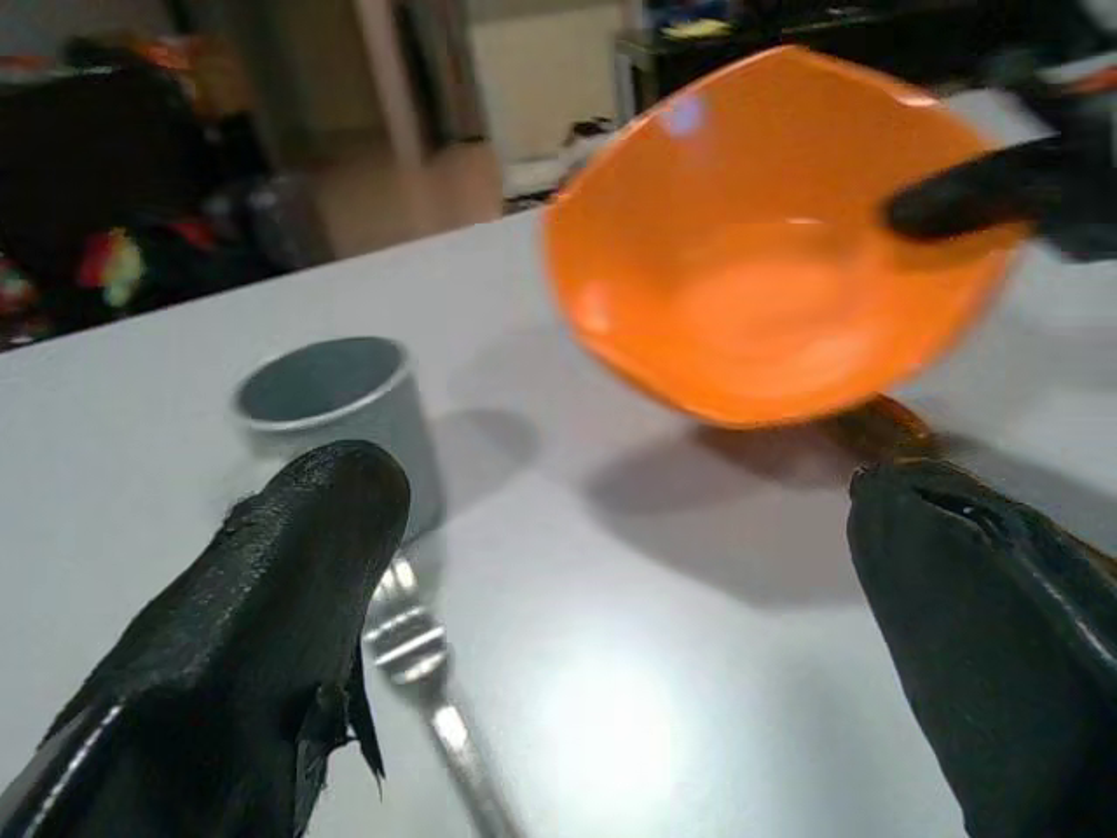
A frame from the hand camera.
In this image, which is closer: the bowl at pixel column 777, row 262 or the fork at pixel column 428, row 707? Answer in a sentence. Depth-wise, of the bowl at pixel column 777, row 262 and the fork at pixel column 428, row 707, the nearer is the fork.
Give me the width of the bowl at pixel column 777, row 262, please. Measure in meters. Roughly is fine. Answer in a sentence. Edge to edge, the bowl at pixel column 777, row 262 spans 0.18m.
